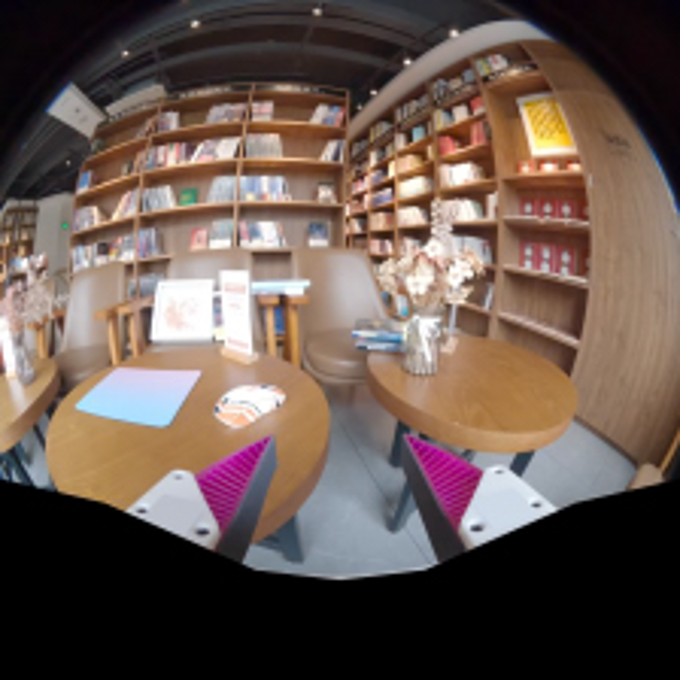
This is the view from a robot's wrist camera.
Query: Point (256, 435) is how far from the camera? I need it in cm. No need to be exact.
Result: 35cm.
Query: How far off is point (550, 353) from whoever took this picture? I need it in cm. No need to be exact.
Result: 148cm.
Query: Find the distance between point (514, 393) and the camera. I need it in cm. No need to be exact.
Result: 47cm.
